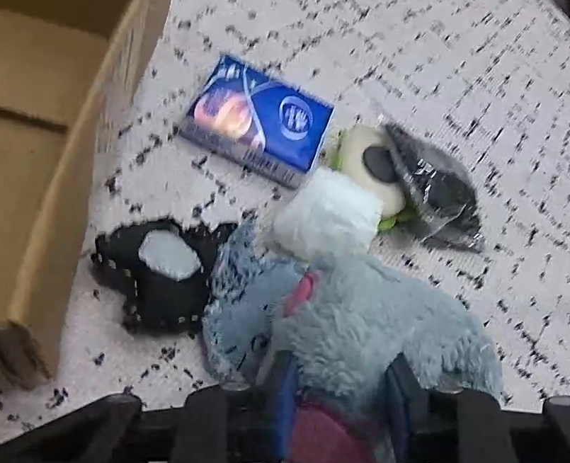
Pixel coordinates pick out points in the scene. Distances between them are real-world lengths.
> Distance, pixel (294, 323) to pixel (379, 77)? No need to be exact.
approximately 25 cm
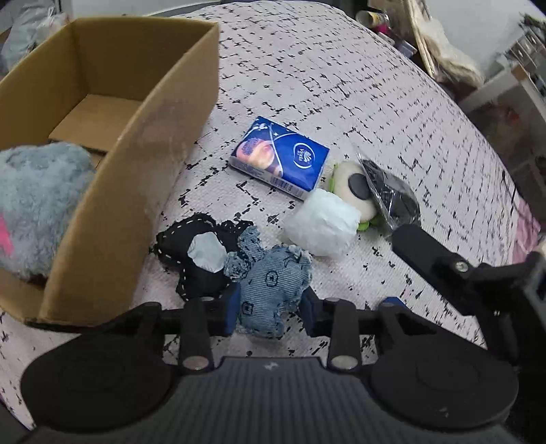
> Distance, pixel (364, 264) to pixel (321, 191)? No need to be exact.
approximately 7 cm
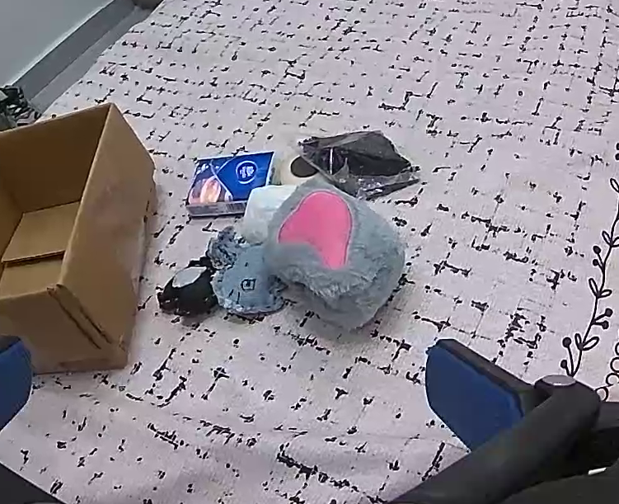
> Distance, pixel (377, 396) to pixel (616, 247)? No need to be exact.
approximately 20 cm
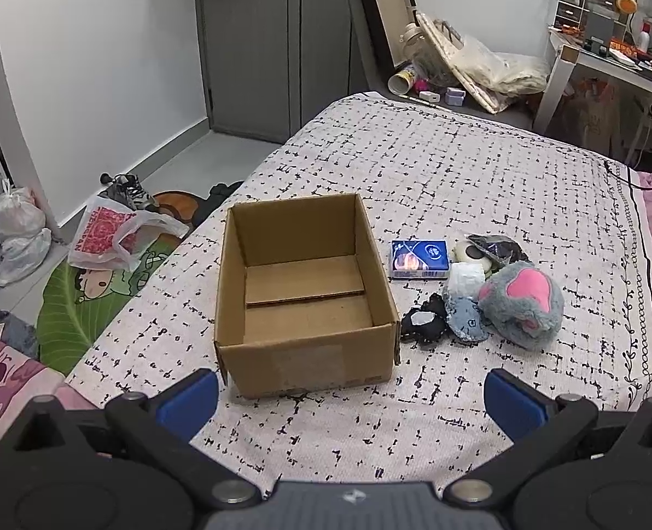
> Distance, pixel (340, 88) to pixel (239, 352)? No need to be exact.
approximately 138 cm
